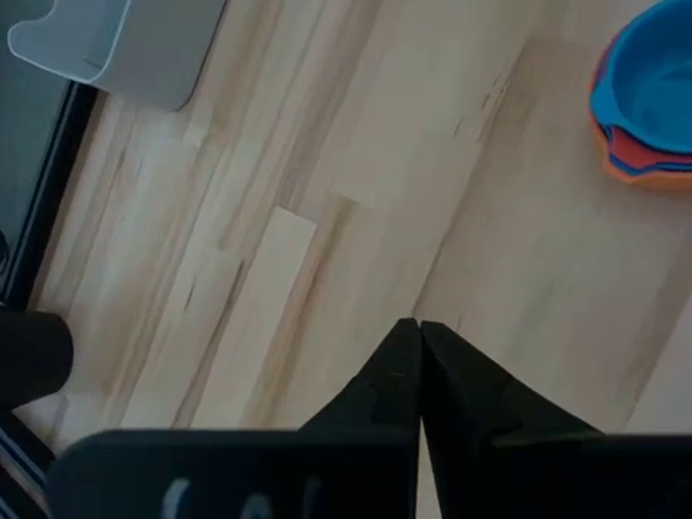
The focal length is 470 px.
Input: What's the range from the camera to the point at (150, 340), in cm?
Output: Roughly 41.8 centimetres from the viewpoint.
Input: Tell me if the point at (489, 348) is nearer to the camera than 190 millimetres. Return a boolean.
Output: False
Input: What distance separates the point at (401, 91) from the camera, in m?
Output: The point at (401, 91) sits about 0.323 metres away.
